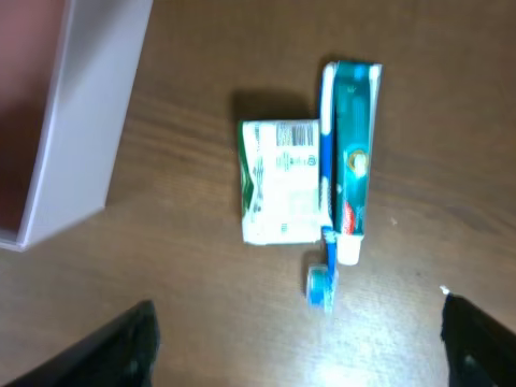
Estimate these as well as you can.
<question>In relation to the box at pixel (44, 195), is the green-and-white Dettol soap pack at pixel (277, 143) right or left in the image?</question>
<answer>right</answer>
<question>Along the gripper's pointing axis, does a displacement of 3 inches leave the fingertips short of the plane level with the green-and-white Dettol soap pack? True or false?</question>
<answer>true</answer>
